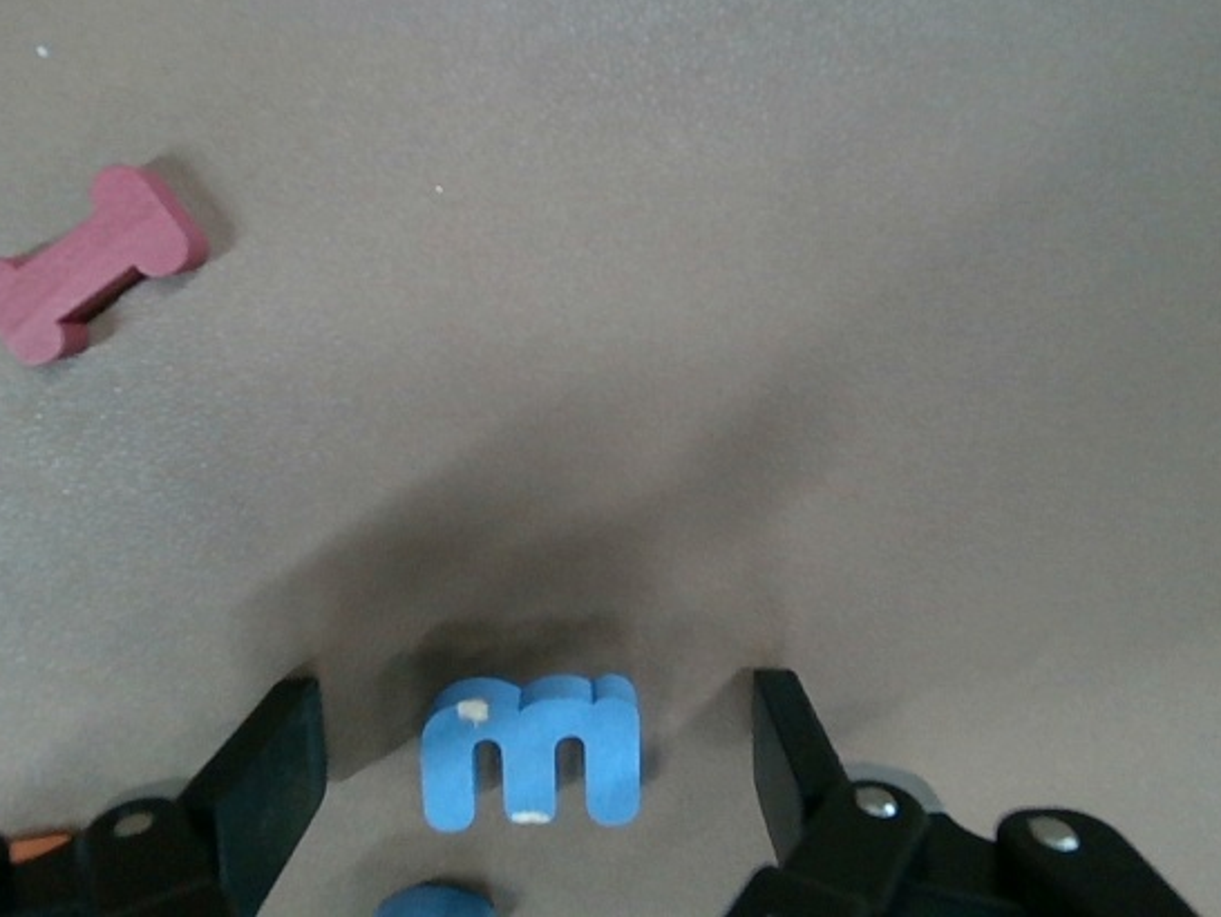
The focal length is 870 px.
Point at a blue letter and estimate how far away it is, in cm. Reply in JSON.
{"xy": [535, 748], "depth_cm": 14.4}
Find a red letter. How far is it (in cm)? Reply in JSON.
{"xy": [88, 262], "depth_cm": 12.5}
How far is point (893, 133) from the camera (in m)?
0.134
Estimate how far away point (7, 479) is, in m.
0.138
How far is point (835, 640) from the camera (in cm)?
14.9
